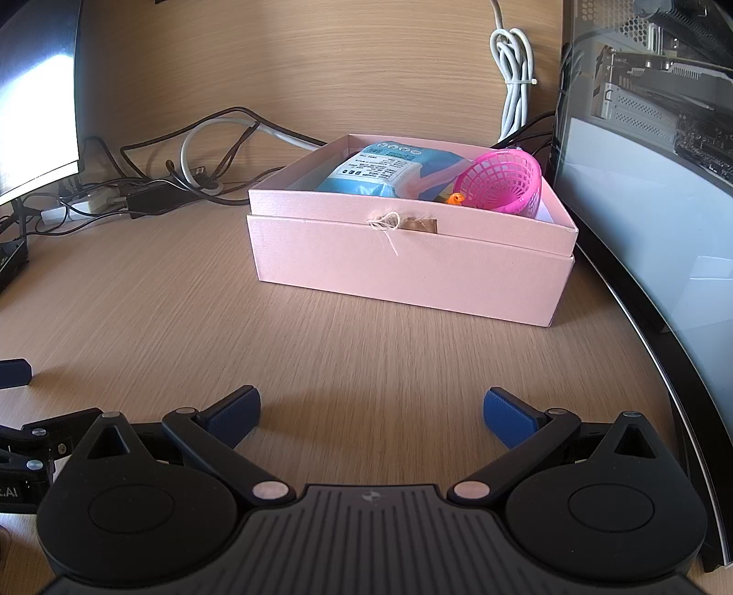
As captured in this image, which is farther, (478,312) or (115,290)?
(115,290)

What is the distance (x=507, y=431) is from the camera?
4.32 inches

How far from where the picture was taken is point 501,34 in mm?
247

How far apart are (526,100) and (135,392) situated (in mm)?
419

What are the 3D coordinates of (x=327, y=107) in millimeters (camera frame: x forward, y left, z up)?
(344, 53, 239)

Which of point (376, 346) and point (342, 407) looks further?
point (376, 346)

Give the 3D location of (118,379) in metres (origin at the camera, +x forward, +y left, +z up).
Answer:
(0.156, 0.148, -0.039)

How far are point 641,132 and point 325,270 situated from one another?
0.852 ft

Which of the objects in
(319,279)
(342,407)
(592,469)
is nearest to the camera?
(592,469)

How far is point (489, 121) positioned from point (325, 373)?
0.338 meters

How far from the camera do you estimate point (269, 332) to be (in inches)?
7.49

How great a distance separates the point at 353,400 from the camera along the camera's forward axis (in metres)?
0.156

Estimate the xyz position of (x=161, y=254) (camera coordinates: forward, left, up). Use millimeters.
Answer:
(266, 194, 53)

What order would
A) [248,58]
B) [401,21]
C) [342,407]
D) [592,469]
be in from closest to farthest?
1. [592,469]
2. [342,407]
3. [401,21]
4. [248,58]

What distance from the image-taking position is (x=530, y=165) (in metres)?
0.241

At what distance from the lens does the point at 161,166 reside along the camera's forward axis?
397 millimetres

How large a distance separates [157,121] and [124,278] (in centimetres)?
28.0

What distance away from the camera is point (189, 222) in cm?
31.7

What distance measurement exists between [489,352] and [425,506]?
137mm

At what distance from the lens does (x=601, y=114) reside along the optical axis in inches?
8.77

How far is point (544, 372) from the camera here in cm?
16.7

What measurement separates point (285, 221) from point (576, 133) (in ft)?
0.863

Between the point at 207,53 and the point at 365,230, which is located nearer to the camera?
the point at 365,230
